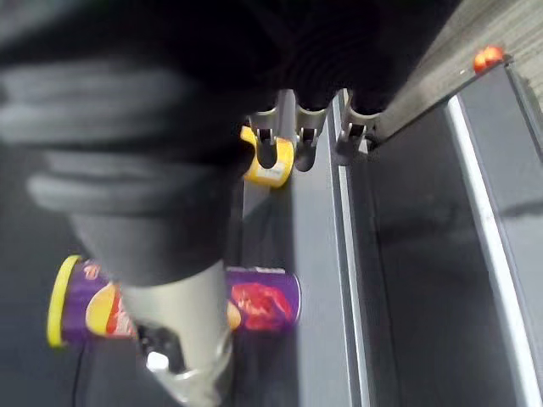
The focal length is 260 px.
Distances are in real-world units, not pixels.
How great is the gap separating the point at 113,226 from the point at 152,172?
0.023m

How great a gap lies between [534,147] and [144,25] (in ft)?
1.852

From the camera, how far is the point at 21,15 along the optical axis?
0.037m

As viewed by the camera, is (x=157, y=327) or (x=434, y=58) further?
(x=434, y=58)

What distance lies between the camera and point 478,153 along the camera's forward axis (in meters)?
0.459

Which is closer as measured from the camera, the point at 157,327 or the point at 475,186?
the point at 157,327

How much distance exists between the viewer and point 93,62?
0.043 metres

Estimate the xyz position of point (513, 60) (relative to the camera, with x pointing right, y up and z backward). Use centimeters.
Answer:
(50.5, 30.9, -50.5)

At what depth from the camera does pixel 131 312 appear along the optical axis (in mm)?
119

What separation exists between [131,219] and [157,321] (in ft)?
0.231

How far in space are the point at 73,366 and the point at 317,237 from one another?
36.1 centimetres

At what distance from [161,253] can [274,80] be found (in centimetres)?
6.5

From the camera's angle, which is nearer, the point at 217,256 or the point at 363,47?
the point at 363,47

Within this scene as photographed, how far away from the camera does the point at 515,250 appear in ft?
1.306

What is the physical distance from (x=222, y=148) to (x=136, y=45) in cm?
2.8

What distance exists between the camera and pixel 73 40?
4.0 cm

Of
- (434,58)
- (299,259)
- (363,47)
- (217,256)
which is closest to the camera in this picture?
(363,47)

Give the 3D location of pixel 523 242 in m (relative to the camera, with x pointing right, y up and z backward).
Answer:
(0.398, -0.047, -0.388)

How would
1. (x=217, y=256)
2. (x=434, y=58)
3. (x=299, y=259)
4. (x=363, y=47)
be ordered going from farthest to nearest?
(x=434, y=58)
(x=299, y=259)
(x=217, y=256)
(x=363, y=47)

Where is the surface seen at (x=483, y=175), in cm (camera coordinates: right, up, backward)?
(38.8, 6.7, -45.3)

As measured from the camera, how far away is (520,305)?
0.390m

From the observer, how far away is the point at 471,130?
0.474 metres

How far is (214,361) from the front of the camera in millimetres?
160
